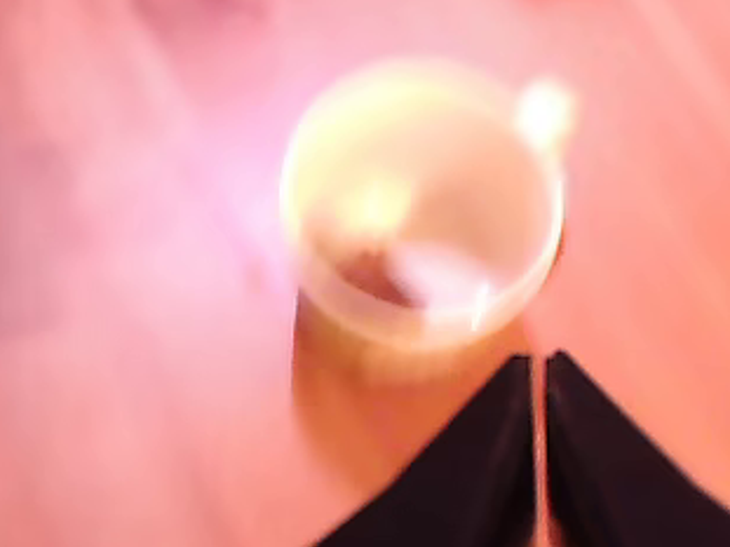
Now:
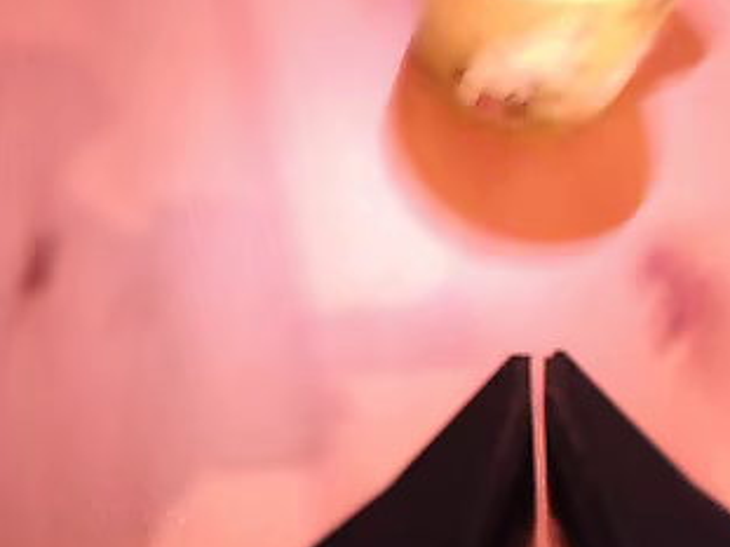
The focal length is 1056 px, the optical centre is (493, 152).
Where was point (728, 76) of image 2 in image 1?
[588, 264]
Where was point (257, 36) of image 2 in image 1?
[150, 347]
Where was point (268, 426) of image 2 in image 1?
out of view
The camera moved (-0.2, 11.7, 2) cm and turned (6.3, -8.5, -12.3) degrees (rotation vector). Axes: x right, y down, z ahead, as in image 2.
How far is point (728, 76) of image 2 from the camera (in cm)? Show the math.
Match in image 1: (588, 264)
Lens distortion: small
Corrected for the turn = (588, 264) rotated by (-6.3, 8.5, 12.3) degrees = (711, 422)
Shift in y = 422 - 76 = 346 px
Pixels from centre = 422 - 152 = 270 px
Depth = (focal length × move down - pixels from centre × move ahead) / shift = (1056 × 11.7 - 270 × 2) / 346 = (12355.2 - 540) / 346 = 11815.2 / 346 = 34.1 cm
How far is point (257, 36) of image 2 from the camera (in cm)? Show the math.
Match in image 1: (150, 347)
Lens distortion: small
Corrected for the turn = (150, 347) rotated by (-6.3, 8.5, 12.3) degrees = (265, 398)
Shift in y = 398 - 36 = 362 px
Pixels from centre = 398 - 152 = 246 px
Depth = (focal length × move down - pixels from centre × move ahead) / shift = (1056 × 11.7 - 246 × 2) / 362 = (12355.2 - 492) / 362 = 11863.2 / 362 = 32.8 cm
